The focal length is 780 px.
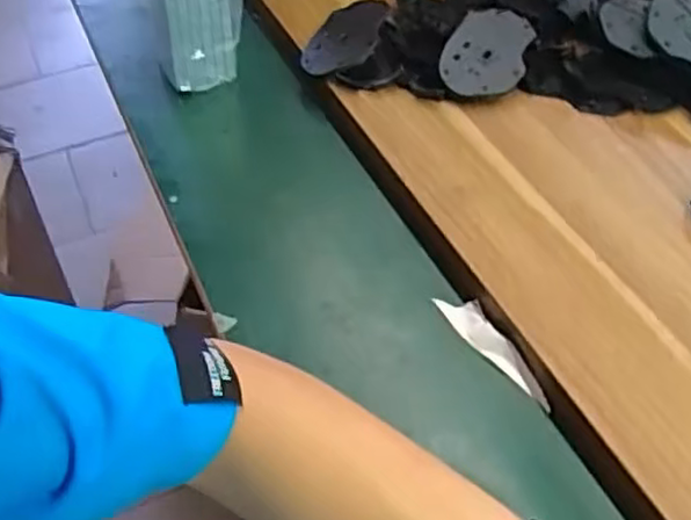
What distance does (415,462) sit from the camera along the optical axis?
371 mm

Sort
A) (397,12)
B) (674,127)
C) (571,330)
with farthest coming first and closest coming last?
(397,12), (674,127), (571,330)

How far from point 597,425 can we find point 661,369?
6.1 cm

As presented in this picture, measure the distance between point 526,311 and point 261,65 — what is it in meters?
0.360

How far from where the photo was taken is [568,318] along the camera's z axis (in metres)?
0.548

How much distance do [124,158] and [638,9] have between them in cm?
124.4

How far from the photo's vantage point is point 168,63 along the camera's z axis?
2.337ft

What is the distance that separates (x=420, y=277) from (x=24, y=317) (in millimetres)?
335

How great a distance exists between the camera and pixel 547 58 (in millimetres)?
719

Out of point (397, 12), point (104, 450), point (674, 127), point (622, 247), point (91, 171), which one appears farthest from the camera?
point (91, 171)

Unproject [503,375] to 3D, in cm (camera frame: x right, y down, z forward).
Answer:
(10.8, 7.8, 54.8)

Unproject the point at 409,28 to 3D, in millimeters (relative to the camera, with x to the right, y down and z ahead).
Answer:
(63, -225, 745)

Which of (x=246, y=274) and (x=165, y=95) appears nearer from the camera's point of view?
(x=246, y=274)

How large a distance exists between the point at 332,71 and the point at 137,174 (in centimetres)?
109.0

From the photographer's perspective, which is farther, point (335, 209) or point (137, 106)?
point (137, 106)

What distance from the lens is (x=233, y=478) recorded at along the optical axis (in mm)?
372

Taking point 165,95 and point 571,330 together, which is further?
point 165,95

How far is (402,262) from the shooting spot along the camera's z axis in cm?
60.4

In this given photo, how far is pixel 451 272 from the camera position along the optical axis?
23.28 inches

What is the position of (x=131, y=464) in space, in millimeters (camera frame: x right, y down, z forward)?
(-92, 87, 339)

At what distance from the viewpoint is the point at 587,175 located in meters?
0.650

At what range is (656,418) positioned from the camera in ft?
1.671

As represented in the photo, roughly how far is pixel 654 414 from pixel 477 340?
4.84 inches
